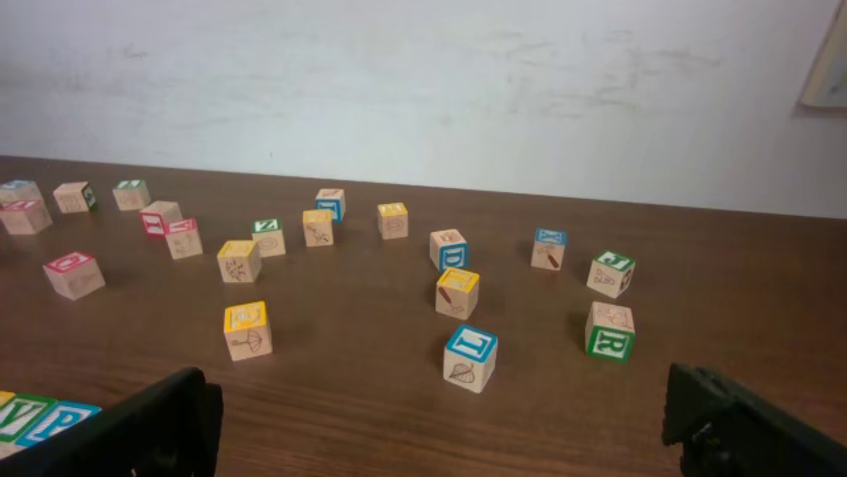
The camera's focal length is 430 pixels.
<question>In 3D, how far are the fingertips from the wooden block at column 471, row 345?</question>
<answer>217 millimetres</answer>
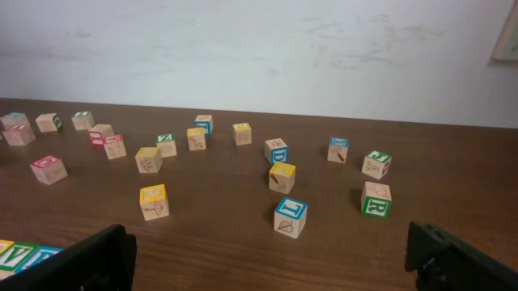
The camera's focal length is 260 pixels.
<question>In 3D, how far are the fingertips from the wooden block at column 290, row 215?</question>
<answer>209 millimetres</answer>
